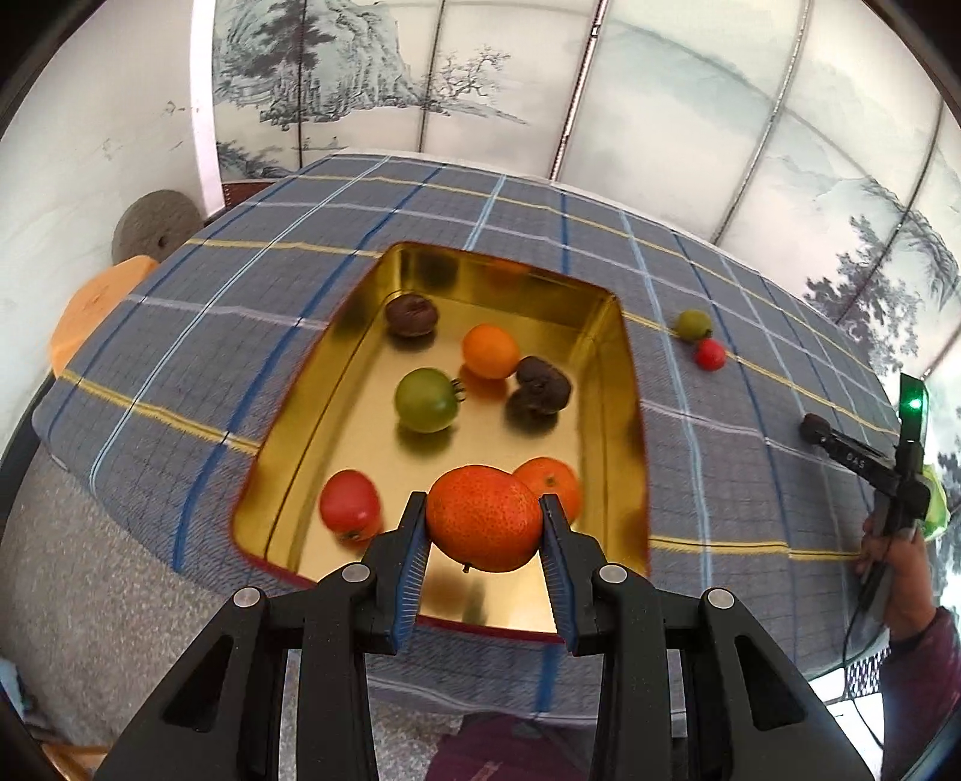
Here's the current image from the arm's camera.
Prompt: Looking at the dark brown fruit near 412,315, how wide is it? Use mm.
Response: Probably around 37 millimetres.

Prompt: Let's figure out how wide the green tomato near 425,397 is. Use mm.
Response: Around 35 millimetres, I'd say.

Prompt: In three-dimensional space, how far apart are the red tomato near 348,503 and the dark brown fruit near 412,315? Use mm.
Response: That's roughly 141 millimetres.

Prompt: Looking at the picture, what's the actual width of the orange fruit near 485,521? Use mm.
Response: It's about 34 millimetres across.

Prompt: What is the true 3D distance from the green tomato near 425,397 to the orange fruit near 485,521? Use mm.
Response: Around 105 millimetres.

